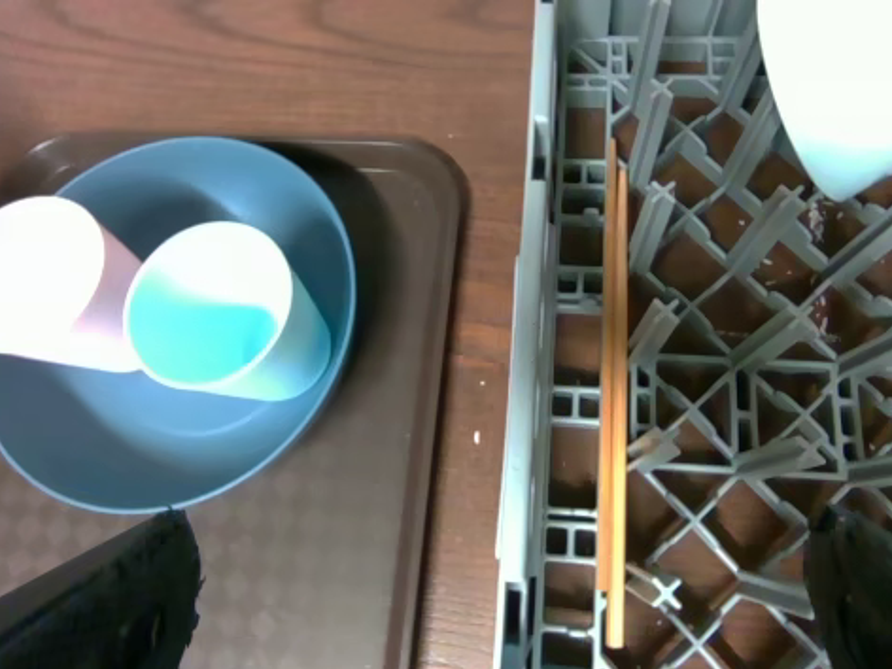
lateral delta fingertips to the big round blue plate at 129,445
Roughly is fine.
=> 20 centimetres to the left
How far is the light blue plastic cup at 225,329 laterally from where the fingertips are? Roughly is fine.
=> 14 centimetres to the left
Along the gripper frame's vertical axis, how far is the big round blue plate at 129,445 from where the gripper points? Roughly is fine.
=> 12 centimetres down
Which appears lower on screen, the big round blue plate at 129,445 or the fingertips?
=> the fingertips
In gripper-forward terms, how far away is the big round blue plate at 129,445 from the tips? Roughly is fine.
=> roughly 20 centimetres
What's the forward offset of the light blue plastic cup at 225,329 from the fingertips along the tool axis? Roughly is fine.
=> roughly 22 centimetres
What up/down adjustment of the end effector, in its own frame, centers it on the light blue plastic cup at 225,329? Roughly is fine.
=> 6 centimetres down
